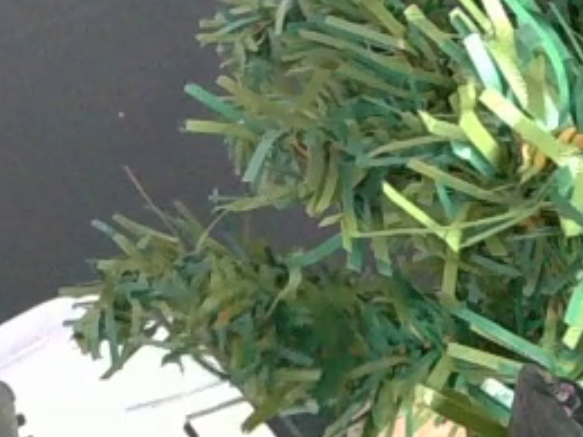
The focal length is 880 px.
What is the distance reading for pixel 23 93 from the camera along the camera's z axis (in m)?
0.429

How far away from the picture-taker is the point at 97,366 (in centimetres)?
27.7

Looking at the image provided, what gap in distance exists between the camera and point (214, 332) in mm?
149

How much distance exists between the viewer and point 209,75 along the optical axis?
44.9cm

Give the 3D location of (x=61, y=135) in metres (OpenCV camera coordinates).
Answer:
(-0.110, -0.040, 0.419)

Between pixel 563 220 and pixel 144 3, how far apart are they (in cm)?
41.0

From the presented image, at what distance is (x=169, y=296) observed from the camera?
16.2 cm

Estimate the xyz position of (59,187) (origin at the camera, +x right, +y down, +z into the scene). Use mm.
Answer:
(-107, -15, 405)

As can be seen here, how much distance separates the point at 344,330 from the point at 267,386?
0.052ft

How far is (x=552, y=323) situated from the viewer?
10.3 cm

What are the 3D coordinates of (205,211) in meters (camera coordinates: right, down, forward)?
(-0.040, -0.004, 0.409)

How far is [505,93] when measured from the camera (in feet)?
0.295

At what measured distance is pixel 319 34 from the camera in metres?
0.137

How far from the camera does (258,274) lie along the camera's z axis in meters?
0.153

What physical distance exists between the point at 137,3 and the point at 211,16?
0.134 ft

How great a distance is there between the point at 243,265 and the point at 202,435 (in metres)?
0.124
